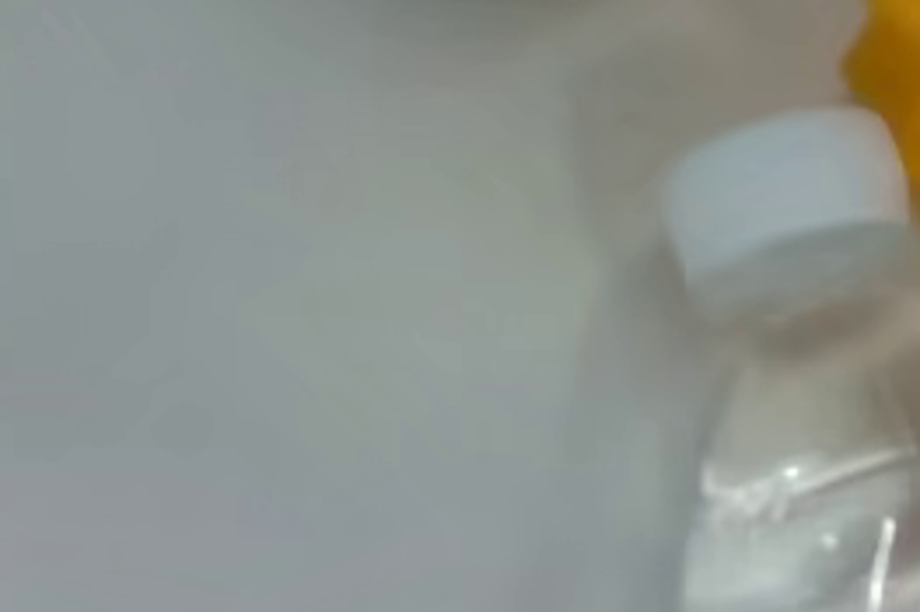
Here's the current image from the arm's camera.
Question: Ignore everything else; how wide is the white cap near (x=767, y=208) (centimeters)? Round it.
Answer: Just about 3 centimeters.

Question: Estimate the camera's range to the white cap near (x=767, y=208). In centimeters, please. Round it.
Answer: About 26 centimeters.

